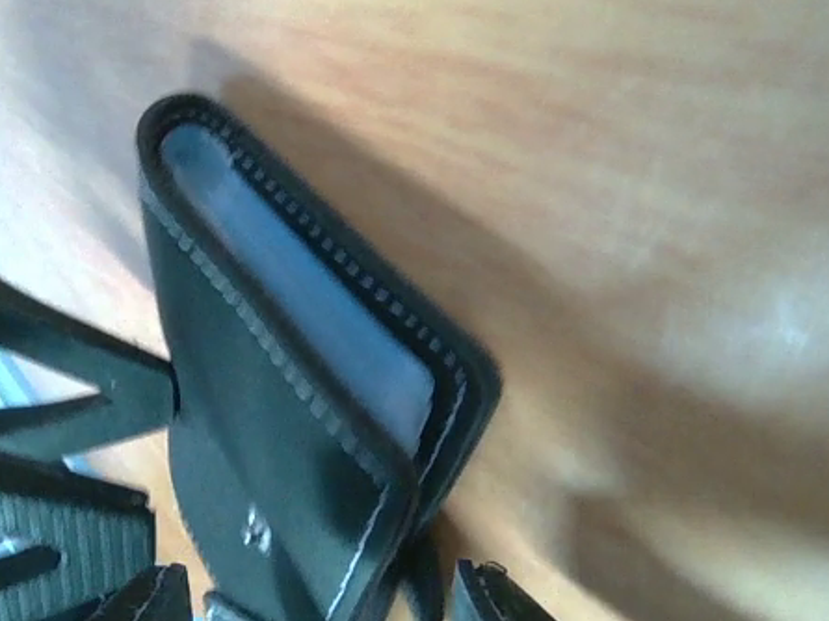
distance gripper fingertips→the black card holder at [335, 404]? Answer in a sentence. The black card holder at [335, 404] is located 2.8 cm from the end effector's fingertips.
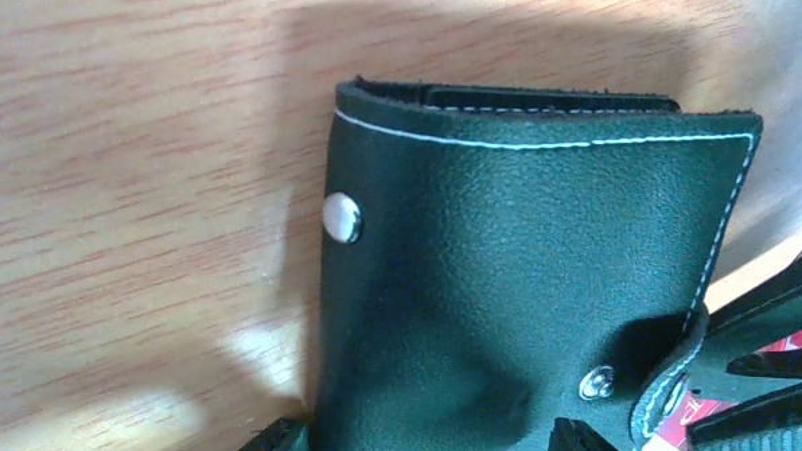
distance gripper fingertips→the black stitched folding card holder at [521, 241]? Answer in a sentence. The black stitched folding card holder at [521, 241] is located 4.6 cm from the end effector's fingertips.
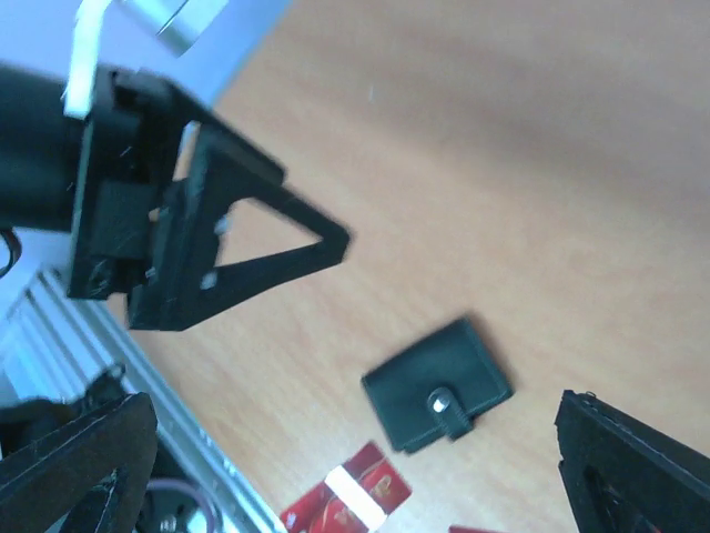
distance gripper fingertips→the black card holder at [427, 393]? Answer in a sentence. The black card holder at [427, 393] is located 27.3 cm from the end effector's fingertips.
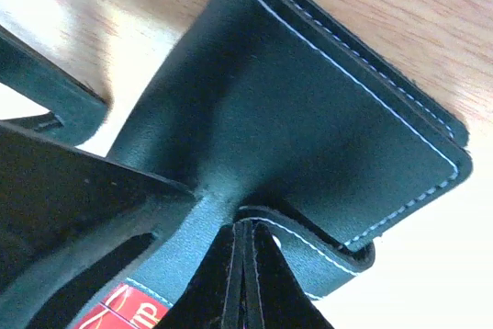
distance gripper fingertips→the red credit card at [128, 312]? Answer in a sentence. The red credit card at [128, 312] is located 10.3 cm from the end effector's fingertips.
